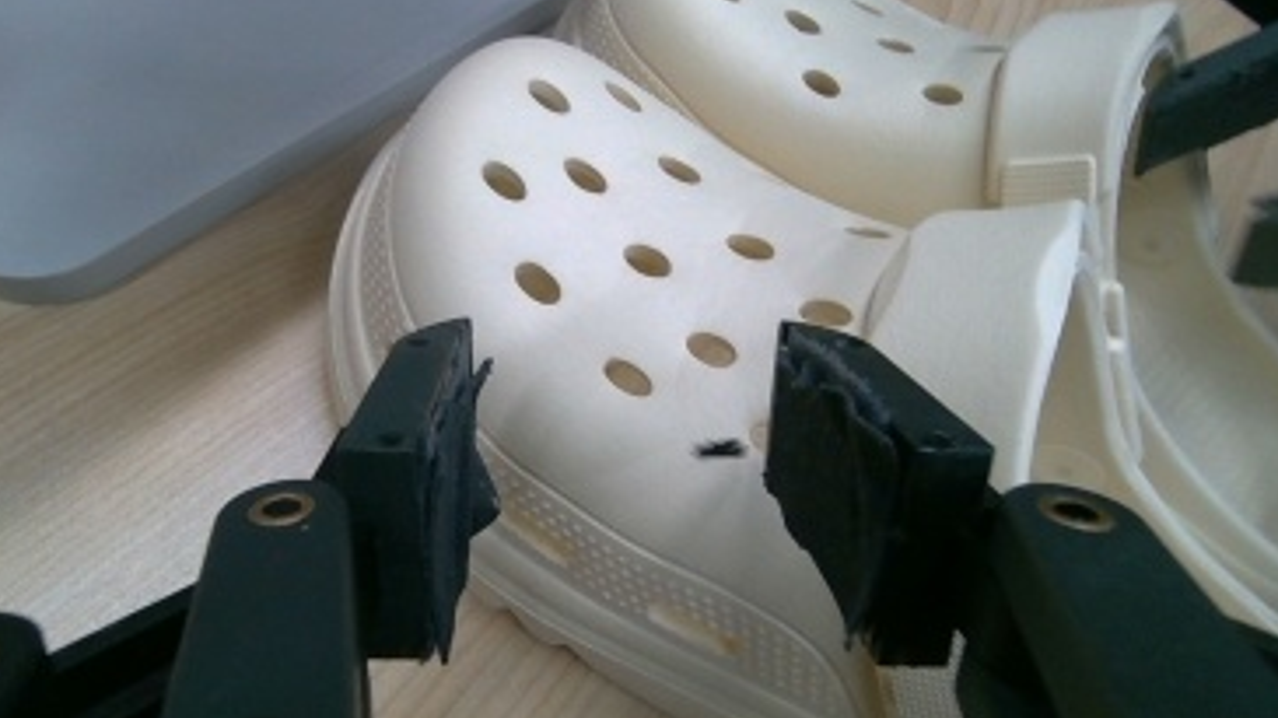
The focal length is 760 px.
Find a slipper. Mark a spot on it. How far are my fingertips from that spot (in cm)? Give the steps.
Where the fingertips would meet: at (614, 421), depth ~ 11.4 cm
Slipper: at (561, 218), depth ~ 14.7 cm
Forward = object depth - fingertip depth = 14.7 - 11.4 = 3.3 cm
Right of the fingertips ~ -0.7 cm
Down from the fingertips ~ -3.7 cm
Distance = sqrt(forward**2 + right**2 + down**2) = sqrt(3.3**2 + (-0.7)**2 + (-3.7)**2) = 5.0 cm
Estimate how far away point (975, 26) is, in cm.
33.7
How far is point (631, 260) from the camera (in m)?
0.152
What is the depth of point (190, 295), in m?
0.188
